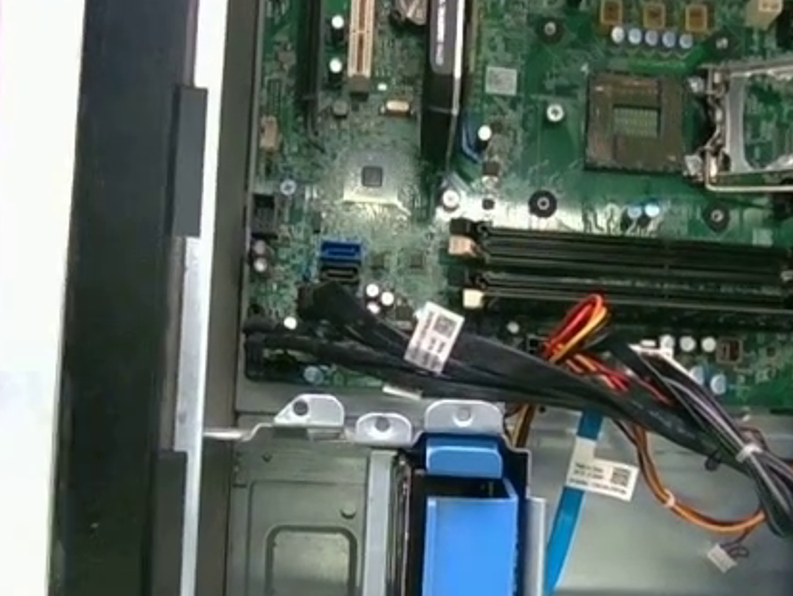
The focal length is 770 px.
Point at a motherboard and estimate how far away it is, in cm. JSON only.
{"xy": [488, 118], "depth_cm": 31.7}
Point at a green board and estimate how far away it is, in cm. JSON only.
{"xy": [530, 74], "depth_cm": 31.9}
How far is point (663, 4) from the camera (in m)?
0.320
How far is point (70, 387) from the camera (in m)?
0.150
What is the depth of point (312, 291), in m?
0.267
